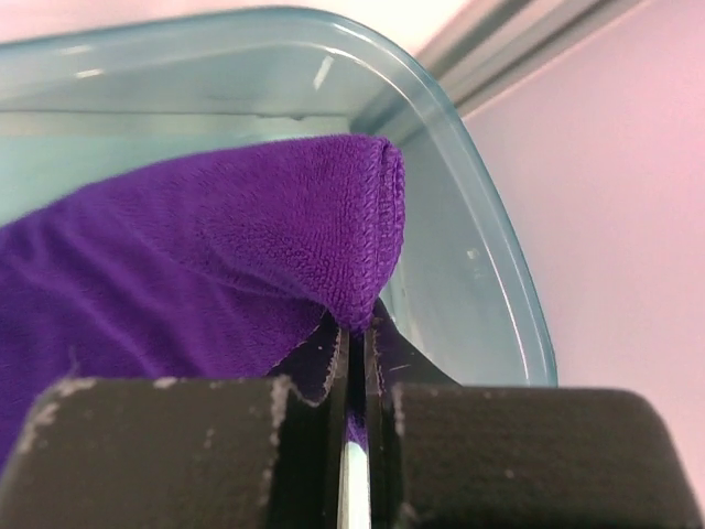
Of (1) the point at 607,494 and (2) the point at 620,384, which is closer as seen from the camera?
(1) the point at 607,494

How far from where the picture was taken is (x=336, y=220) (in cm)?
12.8

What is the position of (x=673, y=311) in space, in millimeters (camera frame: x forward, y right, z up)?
(173, 128, -18)

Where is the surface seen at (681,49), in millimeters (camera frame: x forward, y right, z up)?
(160, 121, 81)

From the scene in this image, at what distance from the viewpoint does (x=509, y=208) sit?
0.246 metres

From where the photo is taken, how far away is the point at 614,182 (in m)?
0.190

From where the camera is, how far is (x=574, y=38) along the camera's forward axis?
0.182 meters

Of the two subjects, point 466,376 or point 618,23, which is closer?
point 618,23

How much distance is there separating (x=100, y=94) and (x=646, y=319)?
0.832 ft

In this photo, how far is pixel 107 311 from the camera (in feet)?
0.630

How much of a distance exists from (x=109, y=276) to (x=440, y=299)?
18.0 cm

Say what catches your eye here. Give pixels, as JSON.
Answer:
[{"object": "purple towel", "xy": [199, 254]}, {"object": "teal bin", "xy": [166, 66]}]

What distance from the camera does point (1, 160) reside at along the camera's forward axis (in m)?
0.178

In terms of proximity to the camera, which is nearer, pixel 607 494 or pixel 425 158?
pixel 607 494

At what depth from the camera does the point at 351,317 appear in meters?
0.115

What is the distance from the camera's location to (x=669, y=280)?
0.567 ft

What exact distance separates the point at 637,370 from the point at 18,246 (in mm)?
280

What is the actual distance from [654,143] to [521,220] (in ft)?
0.252
